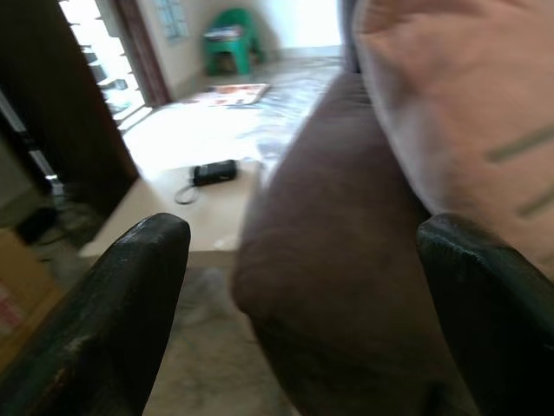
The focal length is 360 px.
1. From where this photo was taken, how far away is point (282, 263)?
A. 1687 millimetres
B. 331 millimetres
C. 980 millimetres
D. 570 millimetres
B. 331 millimetres
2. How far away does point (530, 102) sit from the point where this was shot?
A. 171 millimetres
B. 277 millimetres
B. 277 millimetres
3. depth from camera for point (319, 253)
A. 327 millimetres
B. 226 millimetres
A. 327 millimetres
